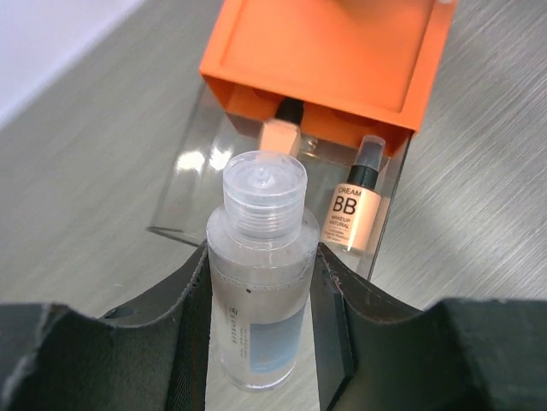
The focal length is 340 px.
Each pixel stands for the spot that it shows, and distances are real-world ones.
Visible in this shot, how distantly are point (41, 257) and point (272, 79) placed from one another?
0.353m

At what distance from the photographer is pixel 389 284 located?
35.3 centimetres

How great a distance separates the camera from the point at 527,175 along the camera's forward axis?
0.354m

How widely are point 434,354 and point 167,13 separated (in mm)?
490

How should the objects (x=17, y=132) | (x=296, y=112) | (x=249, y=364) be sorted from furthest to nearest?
(x=17, y=132) > (x=296, y=112) > (x=249, y=364)

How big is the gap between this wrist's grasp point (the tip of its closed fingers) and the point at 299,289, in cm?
2.6

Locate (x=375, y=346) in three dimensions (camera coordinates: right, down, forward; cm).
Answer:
(1.9, 2.5, 6.1)

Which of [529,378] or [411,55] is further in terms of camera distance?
[411,55]

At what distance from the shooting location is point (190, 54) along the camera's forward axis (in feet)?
1.353

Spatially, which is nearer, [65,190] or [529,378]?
[529,378]

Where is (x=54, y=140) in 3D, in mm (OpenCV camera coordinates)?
(-276, -83, 416)

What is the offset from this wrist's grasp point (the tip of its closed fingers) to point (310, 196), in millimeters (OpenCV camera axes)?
(44, -30, 224)

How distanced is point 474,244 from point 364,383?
0.340 meters

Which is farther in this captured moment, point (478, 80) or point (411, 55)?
point (478, 80)

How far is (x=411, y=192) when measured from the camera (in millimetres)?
364

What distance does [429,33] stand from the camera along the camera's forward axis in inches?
9.10

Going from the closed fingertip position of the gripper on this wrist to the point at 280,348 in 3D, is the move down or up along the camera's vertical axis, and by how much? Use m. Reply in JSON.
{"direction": "down", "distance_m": 0.045}

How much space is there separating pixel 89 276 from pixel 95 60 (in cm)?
27.2

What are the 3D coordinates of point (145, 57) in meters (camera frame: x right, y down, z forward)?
(-0.162, -0.188, 0.419)

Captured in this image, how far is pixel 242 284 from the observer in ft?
0.409

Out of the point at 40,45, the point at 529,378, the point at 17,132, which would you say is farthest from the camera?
the point at 17,132

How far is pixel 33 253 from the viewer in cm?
39.9

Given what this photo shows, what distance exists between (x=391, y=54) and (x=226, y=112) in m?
0.152

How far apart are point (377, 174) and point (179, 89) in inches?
10.65

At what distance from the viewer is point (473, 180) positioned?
1.177 feet

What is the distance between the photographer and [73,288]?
1.272 ft

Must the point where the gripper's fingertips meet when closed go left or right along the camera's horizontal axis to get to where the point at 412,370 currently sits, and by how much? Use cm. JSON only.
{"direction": "right", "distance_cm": 2.5}
